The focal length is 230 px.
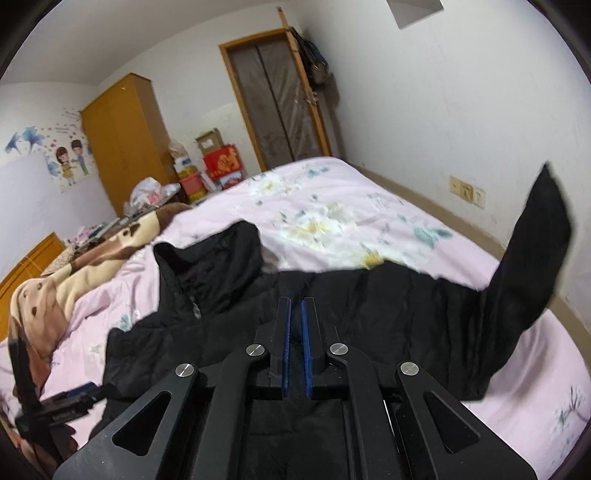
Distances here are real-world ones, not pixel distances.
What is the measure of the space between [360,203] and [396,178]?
1336mm

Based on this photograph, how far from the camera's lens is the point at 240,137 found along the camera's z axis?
2.415 metres

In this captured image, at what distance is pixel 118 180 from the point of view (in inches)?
72.61

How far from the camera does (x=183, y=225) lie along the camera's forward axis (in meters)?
0.948

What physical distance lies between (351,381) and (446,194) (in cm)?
137.3

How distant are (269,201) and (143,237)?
2.127 feet

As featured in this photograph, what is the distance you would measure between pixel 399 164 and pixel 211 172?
78.44 inches

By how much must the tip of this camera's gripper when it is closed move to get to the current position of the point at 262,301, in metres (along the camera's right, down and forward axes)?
(-0.053, 0.052, 0.234)

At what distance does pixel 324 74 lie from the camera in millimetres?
1626

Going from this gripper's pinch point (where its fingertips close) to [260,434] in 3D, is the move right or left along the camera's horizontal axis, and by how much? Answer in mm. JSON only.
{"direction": "left", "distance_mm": 37}

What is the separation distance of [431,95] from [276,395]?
4.336 ft

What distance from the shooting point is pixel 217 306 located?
0.389 m

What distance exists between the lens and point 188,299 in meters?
0.405

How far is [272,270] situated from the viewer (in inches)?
18.13

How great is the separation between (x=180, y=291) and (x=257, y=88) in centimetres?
284.9

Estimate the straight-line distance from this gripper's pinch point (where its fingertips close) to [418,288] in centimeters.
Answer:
16.5

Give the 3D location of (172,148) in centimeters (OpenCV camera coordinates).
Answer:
(-139.5, -114.4, 216.6)

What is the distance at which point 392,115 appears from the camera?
1254 millimetres

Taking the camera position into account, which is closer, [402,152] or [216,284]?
[216,284]

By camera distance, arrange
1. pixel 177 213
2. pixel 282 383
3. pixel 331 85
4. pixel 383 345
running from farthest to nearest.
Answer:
pixel 331 85 → pixel 177 213 → pixel 383 345 → pixel 282 383

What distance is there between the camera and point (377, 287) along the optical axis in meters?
0.256

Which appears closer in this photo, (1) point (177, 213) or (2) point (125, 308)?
(2) point (125, 308)

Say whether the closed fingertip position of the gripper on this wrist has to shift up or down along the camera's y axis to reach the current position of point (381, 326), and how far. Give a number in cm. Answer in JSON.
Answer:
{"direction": "down", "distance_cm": 4.7}

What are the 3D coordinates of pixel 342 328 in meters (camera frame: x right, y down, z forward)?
(0.057, 0.093, 0.248)

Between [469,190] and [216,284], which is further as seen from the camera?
[469,190]

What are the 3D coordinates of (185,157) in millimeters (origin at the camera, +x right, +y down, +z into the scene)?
(-1256, -1050, 2283)

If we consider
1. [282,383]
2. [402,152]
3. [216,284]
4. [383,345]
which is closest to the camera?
[282,383]
